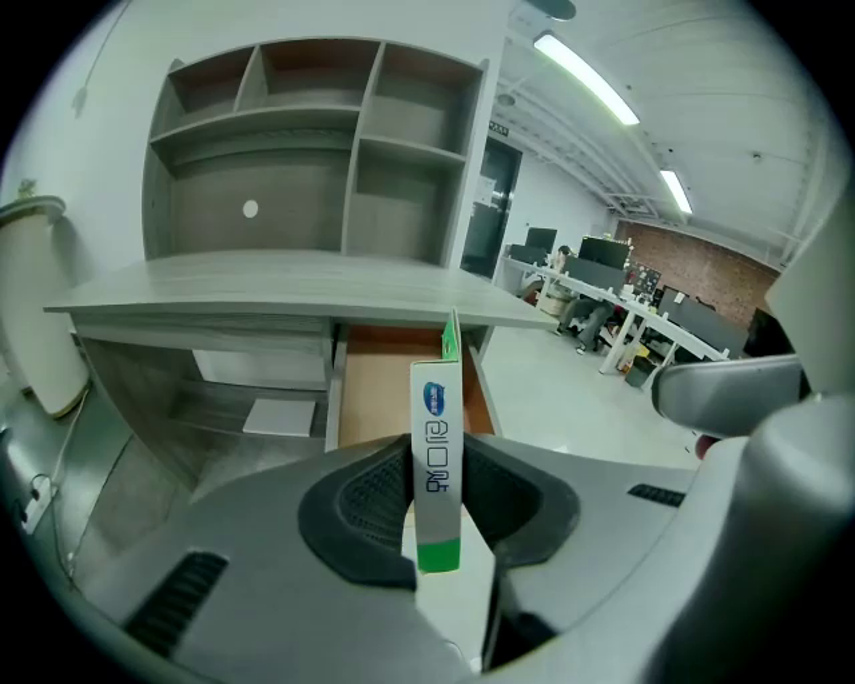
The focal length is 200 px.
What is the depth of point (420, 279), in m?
0.314
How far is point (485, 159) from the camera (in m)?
2.392
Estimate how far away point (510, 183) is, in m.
2.625
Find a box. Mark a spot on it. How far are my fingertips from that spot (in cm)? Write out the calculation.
Where the fingertips would meet: at (442, 430), depth: about 11.0 cm
Box: at (434, 381), depth: about 9.8 cm
Ahead = object depth - fingertip depth = 9.8 - 11.0 = -1.2 cm
Right of the fingertips: about -0.5 cm
Down from the fingertips: about -3.2 cm
Total distance = sqrt(ahead^2 + right^2 + down^2) = sqrt((-1.2)^2 + (-0.5)^2 + (-3.2)^2) = 3.5 cm
